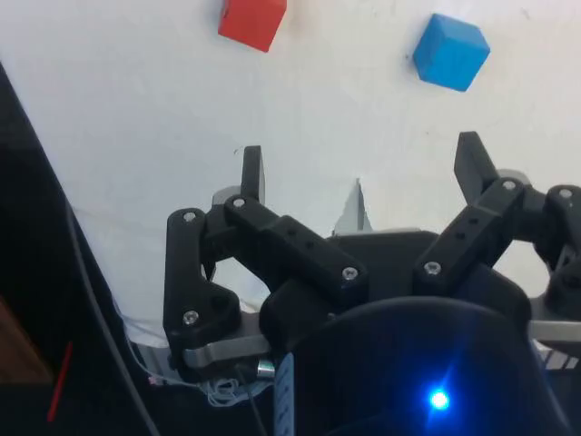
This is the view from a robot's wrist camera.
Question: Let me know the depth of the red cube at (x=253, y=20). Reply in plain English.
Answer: Approximately 49.5 centimetres.

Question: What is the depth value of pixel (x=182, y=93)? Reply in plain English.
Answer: Around 60.6 centimetres.

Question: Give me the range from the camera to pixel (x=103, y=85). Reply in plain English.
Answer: Somewhere near 59.8 centimetres.

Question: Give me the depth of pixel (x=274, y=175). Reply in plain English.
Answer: I'd estimate 69.3 centimetres.

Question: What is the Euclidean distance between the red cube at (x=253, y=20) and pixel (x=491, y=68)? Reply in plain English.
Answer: About 26.4 centimetres, straight-line.

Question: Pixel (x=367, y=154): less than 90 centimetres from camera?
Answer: Yes

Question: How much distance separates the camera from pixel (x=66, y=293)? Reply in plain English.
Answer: Somewhere near 124.4 centimetres.

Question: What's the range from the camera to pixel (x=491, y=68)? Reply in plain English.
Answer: About 59.0 centimetres.

